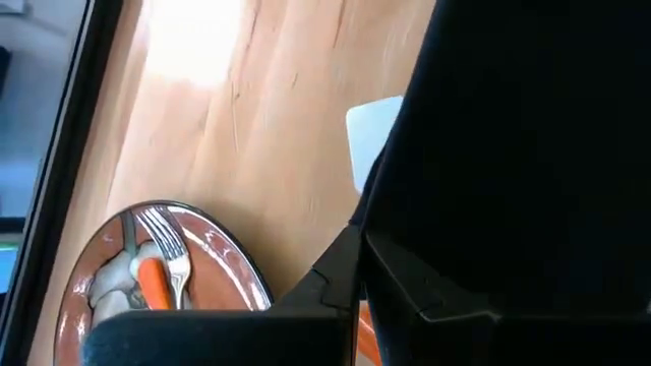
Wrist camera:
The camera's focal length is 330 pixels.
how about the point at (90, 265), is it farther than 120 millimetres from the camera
yes
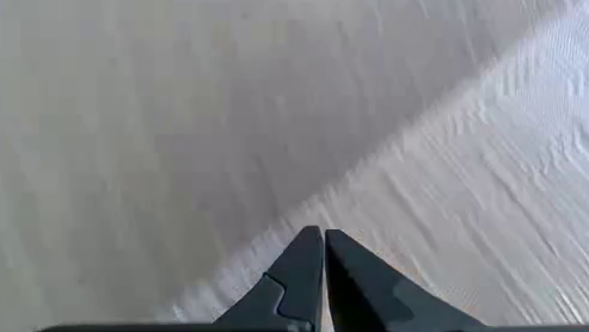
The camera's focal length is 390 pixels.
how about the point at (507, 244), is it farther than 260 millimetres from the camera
no
